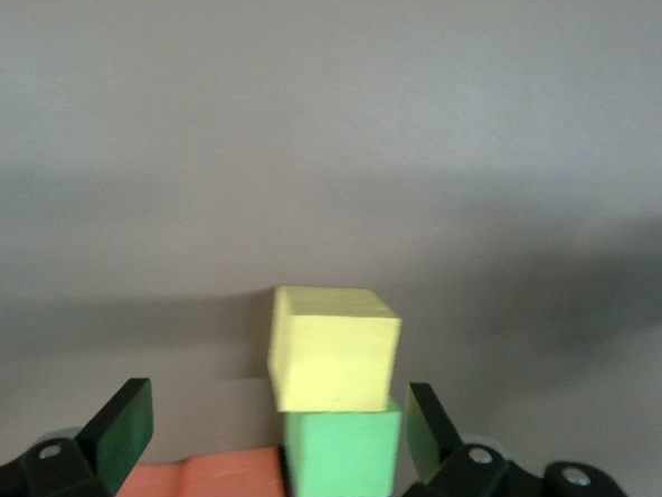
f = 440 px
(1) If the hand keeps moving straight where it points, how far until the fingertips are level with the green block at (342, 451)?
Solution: 6.6 centimetres along the approach axis.
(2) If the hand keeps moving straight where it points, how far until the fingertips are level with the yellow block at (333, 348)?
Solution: 6.5 centimetres along the approach axis.
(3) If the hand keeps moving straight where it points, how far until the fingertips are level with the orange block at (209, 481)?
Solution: 11.3 centimetres along the approach axis.
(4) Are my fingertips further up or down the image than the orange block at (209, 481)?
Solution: In the image, the fingertips appear further up.
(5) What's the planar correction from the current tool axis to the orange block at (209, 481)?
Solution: The gripper should go 5.5 centimetres to the left and 10.9 centimetres down.
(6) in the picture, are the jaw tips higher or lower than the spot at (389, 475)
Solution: The jaw tips are higher in the picture.
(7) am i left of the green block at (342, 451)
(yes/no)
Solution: yes
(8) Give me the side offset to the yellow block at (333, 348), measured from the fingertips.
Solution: 2.4 centimetres to the right, approximately.
